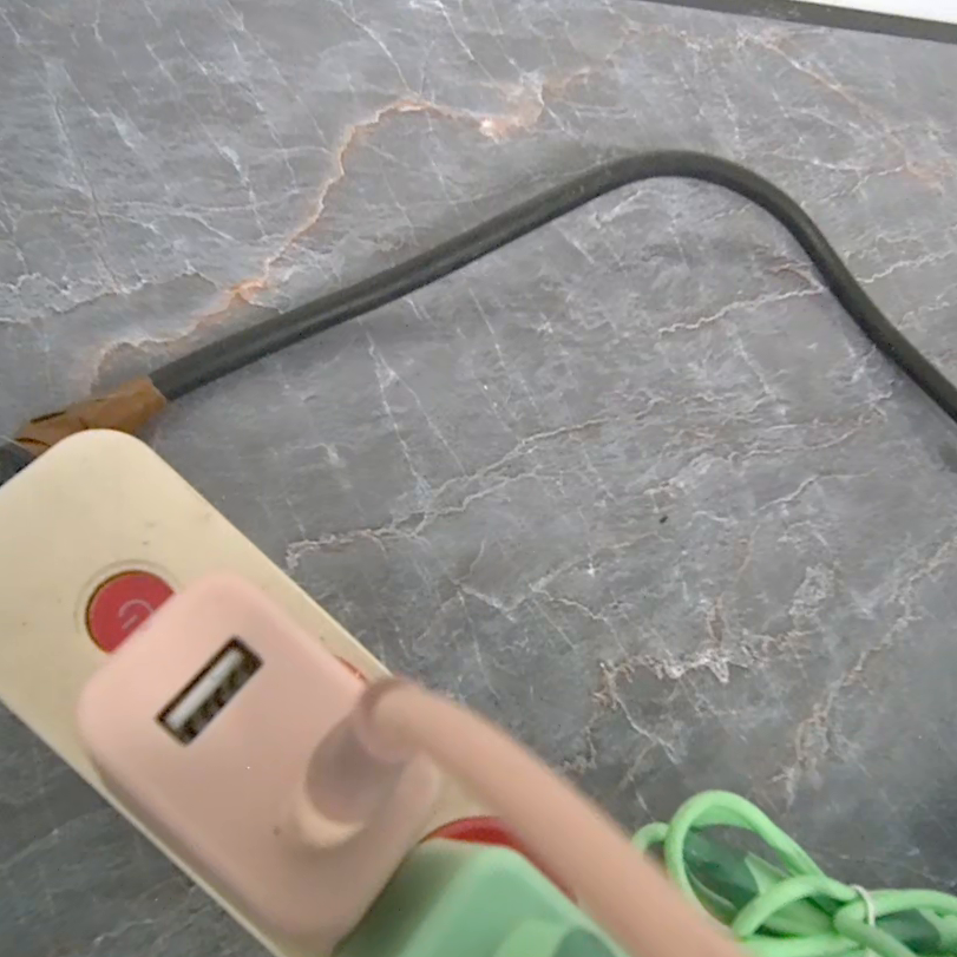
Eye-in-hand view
Prompt: How much length does the pink plug located at (x=290, y=815) have?
Response: 0.039 m

Prompt: the depth at the pink plug located at (x=290, y=815)?
Response: 0.089 m

